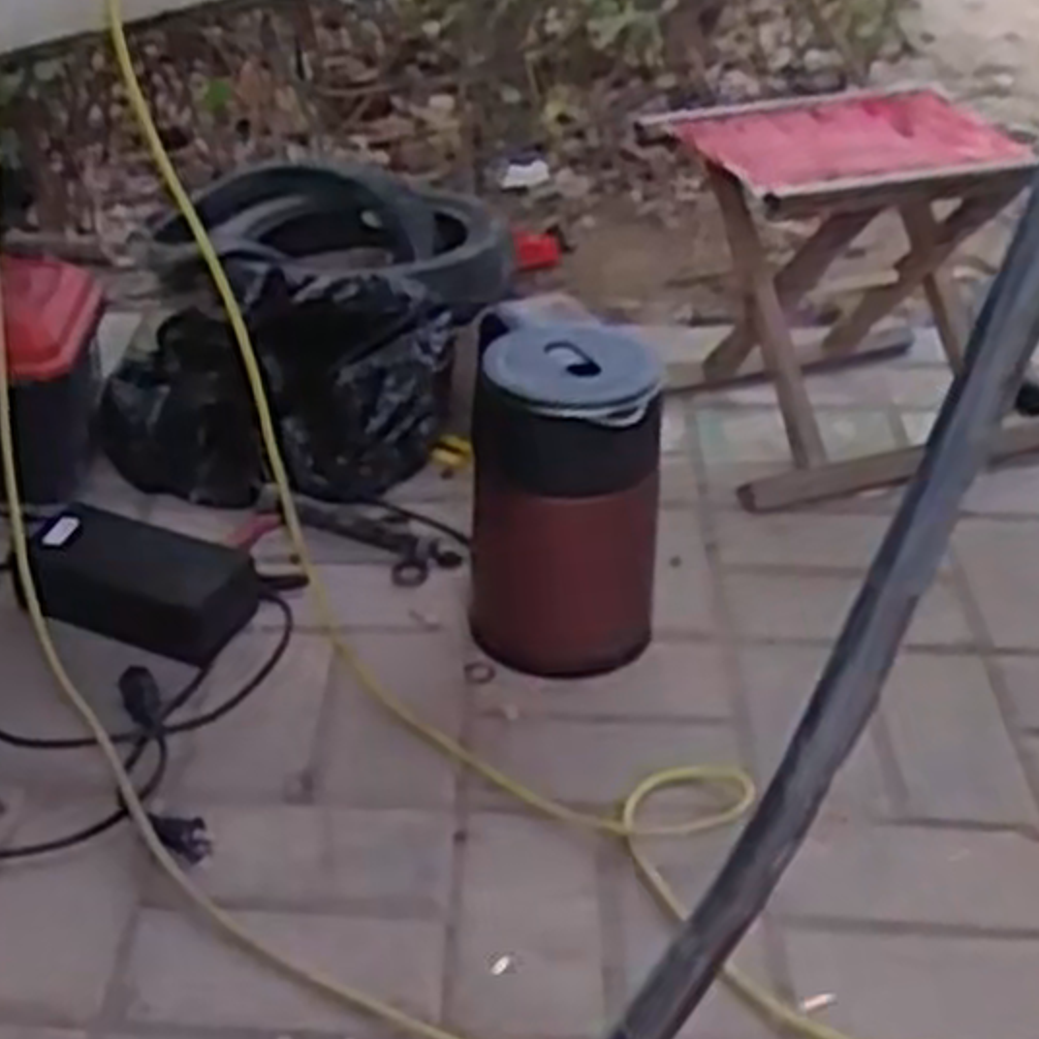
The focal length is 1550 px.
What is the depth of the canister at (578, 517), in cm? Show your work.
Edge pixels: (571, 320), (555, 678)
Actual size ≈ 27.4 cm
Apparent size = sqrt((571 - 555)^2 + (678 - 320)^2) = 358 px
Distance = focal length * actual size / apparent size = 1550 * 27.4 / 358 = 118.6 cm
